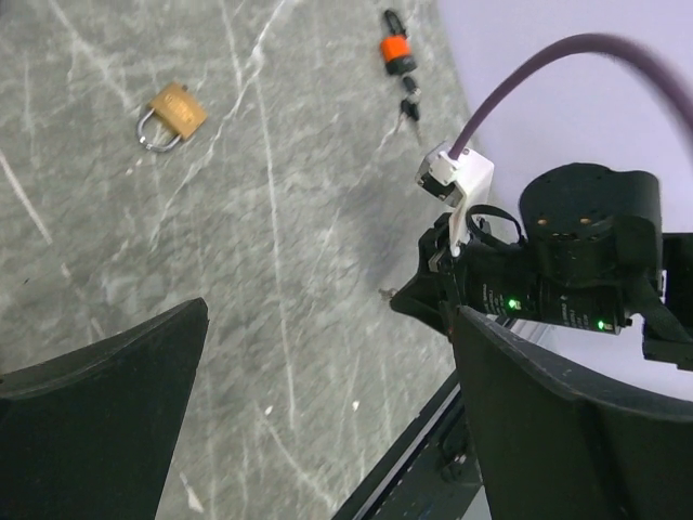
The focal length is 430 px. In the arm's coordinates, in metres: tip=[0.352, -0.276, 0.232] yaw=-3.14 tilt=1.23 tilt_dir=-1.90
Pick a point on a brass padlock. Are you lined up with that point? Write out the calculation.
Brass padlock: pixel (181, 114)
Going straight down, the gripper lands at: (136, 331)
Offset right in the picture ≈ 0.008 m
Offset up in the picture ≈ 0.169 m
Picture right, in the arm's axes = (cos(yaw), sin(yaw)) = (cos(-3.14), sin(-3.14)) = (-1.000, -0.002)
Picture up, in the arm's axes = (-sin(yaw), cos(yaw)) = (0.002, -1.000)
Move = offset right × picture right + offset up × picture up = 0.008 × (-1.000, -0.002) + 0.169 × (0.002, -1.000) = (-0.008, -0.169) m
Target = tip + move = (0.352, -0.276) + (-0.008, -0.169) = (0.344, -0.445) m
Length of the move = √((-0.008)² + (-0.169)²) = 0.169 m
Lined up (within 0.02 m)? 0.169 ≥ 0.02, so no
